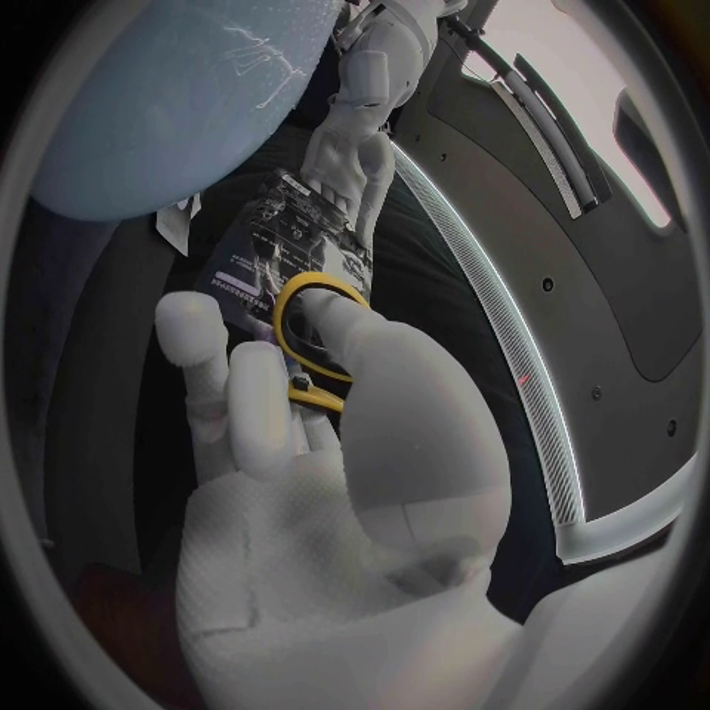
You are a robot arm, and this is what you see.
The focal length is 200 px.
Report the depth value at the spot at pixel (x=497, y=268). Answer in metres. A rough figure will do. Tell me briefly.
About 1.21m.

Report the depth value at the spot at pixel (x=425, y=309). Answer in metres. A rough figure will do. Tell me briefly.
About 0.99m.

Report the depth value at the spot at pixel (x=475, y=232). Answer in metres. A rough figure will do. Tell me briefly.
About 1.34m.

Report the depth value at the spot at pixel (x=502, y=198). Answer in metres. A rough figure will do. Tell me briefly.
About 1.08m.

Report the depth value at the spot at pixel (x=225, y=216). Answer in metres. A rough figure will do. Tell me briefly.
About 0.71m.

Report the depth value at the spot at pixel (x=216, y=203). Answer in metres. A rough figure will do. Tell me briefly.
About 0.73m.

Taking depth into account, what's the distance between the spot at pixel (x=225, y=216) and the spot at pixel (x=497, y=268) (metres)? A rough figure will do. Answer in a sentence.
It's about 1.75m.

